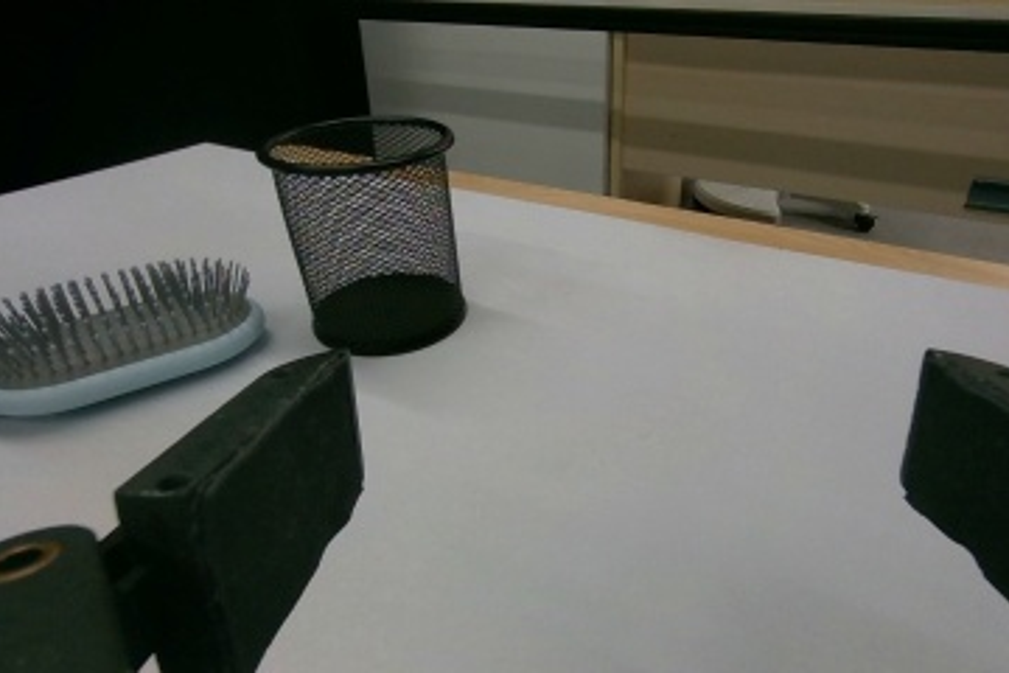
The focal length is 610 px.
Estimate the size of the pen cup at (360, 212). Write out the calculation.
Actual span ≈ 12.7 cm
Edge pixels: (354, 118), (370, 356)
Span in the image = sqrt((370 - 354)^2 + (356 - 118)^2) = 239 px
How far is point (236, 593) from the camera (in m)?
0.06
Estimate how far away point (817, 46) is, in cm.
123.8
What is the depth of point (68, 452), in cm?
24.3
